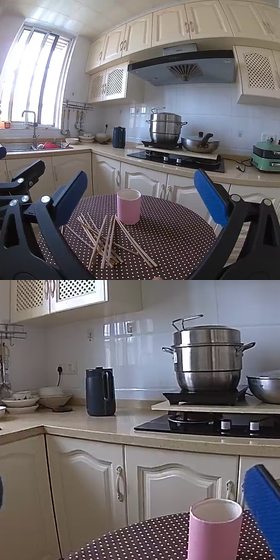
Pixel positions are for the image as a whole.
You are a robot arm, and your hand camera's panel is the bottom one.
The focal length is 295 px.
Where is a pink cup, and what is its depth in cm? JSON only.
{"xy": [214, 538], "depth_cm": 36.6}
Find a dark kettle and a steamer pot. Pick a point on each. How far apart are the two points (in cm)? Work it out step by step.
Dark kettle: at (101, 392), depth ≈ 139.2 cm
Steamer pot: at (209, 358), depth ≈ 104.6 cm
Difference across the image ≈ 43.6 cm
Depth difference = 139.2 − 104.6 = 34.6 cm
Distance = √(difference across the image² + depth difference²) = √(43.6² + 34.6²) = 55.7 cm
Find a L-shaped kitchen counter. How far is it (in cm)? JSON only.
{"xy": [72, 425], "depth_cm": 122.3}
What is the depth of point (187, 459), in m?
0.903
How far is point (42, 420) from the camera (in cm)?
137.3
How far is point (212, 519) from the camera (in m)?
0.429
